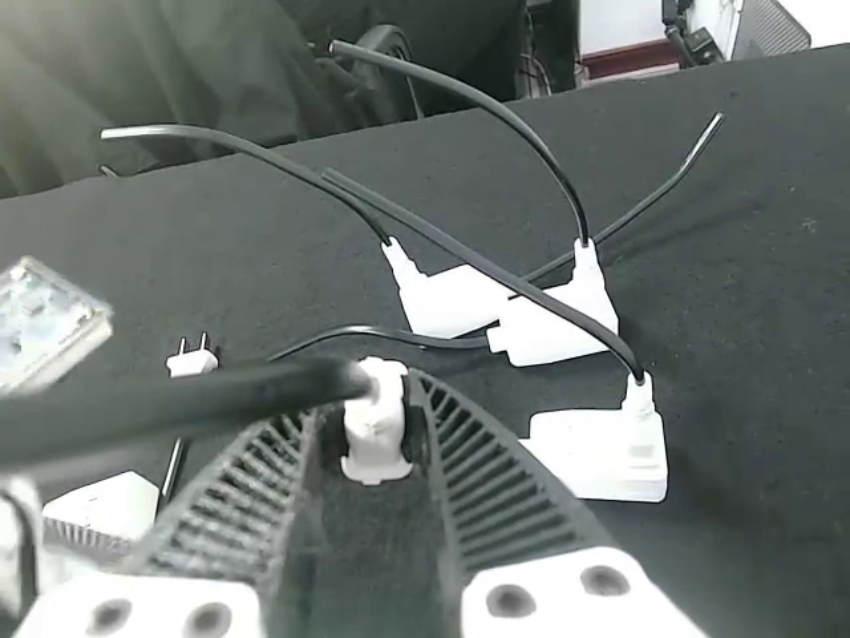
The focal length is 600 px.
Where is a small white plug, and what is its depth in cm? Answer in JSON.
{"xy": [373, 419], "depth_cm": 11.6}
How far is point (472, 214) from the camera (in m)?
0.348
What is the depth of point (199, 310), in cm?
35.6
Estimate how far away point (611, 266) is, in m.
0.298
